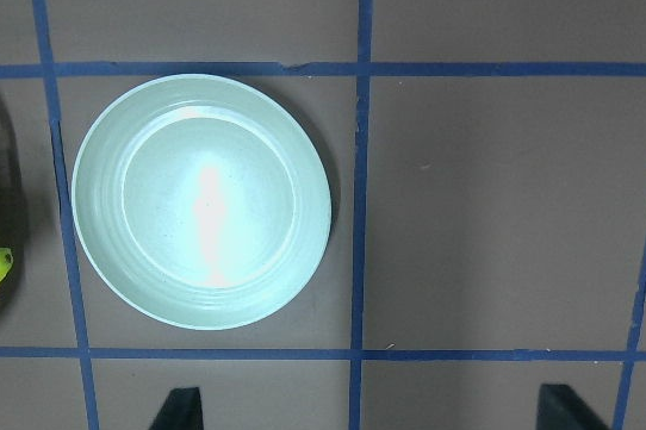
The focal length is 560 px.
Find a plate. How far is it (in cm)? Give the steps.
Pixel: (202, 194)
Endpoints: (73, 202), (329, 202)
Apparent size = 329 − 73 = 256 px
Actual size ≈ 19.6 cm
Depth = focal length × actual size / apparent size = 560 × 19.6 / 256 = 42.9 cm
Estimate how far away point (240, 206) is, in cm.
44.5
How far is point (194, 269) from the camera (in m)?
0.460
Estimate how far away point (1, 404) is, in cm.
50.8
